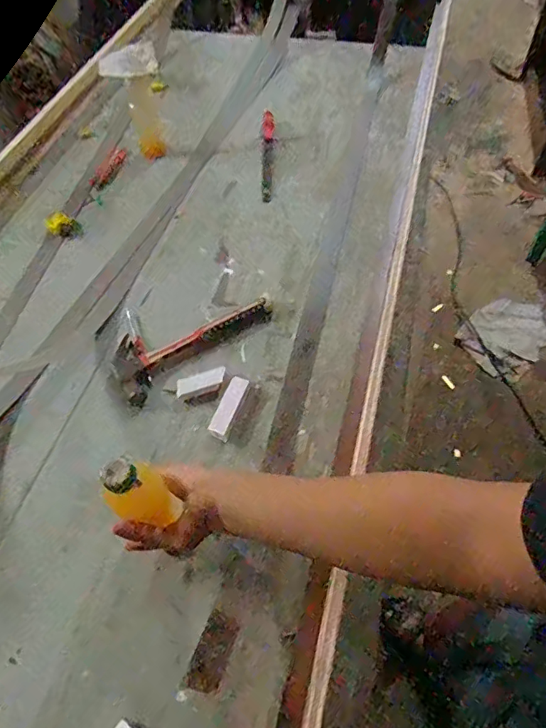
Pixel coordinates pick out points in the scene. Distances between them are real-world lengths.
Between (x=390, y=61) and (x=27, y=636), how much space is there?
1537mm

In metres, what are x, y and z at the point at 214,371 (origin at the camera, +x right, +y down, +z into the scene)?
(-0.087, 0.012, 0.758)

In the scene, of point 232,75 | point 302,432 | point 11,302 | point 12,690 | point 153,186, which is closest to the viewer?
point 12,690

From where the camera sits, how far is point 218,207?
102.0 cm

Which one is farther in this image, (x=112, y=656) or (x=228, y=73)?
(x=228, y=73)

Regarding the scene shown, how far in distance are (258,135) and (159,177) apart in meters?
0.245

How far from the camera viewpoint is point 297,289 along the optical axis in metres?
0.871

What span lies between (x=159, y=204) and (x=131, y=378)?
44.6 cm

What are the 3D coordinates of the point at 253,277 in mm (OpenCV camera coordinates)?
(-34, -154, 900)

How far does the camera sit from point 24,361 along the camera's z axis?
0.780 m

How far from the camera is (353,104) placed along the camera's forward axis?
49.28 inches

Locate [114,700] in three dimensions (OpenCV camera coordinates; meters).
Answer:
(-0.165, 0.351, 0.526)

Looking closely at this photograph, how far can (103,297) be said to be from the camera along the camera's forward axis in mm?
879

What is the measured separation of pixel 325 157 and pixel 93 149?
524 mm

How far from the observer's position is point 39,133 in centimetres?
117.6

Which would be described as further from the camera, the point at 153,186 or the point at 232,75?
the point at 232,75

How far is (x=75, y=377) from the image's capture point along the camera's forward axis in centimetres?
77.0

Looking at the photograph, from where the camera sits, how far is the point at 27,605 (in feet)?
1.960

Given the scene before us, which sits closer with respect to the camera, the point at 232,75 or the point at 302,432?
the point at 302,432

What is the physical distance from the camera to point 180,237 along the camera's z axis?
973mm

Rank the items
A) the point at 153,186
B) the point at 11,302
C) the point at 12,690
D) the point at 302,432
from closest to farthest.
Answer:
the point at 12,690
the point at 302,432
the point at 11,302
the point at 153,186

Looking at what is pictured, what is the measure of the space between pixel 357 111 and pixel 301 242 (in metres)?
0.499

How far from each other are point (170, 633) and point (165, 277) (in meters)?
0.578
